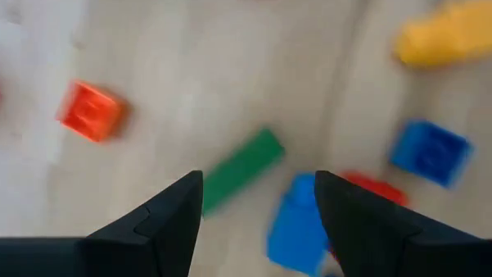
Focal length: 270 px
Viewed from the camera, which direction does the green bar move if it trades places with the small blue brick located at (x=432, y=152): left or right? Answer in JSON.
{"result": "right"}

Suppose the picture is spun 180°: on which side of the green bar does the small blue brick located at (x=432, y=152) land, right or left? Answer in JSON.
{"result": "left"}

